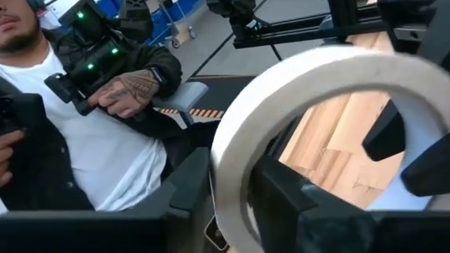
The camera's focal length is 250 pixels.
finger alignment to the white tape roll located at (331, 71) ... 0.031 metres right; 0.040 metres up.
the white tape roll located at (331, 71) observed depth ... 0.079 metres.
